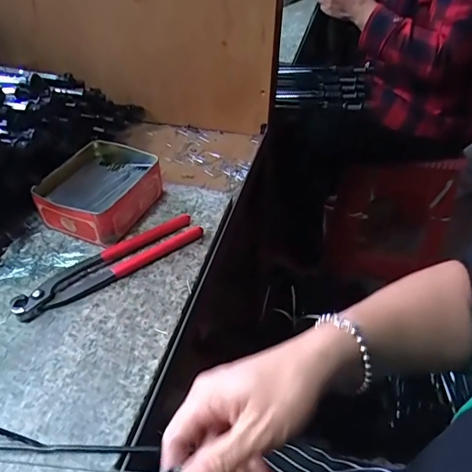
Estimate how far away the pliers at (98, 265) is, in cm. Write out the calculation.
Opposite edges: (14, 315), (198, 225)
Actual span across the line of sight ≈ 20.6 cm
Apparent span = √((198 − 14)² + (315 − 225)²) = 205 px
Focal length ≈ 430 px
Depth = focal length × actual span ÷ apparent span = 430 × 20.6 ÷ 205 = 43.2 cm
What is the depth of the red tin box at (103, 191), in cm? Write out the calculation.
Opposite edges: (55, 230), (154, 154)
Actual span across the line of sight ≈ 14.2 cm
Apparent span = √((154 − 55)² + (230 − 154)²) = 125 px
Depth = focal length × actual span ÷ apparent span = 430 × 14.2 ÷ 125 = 48.8 cm
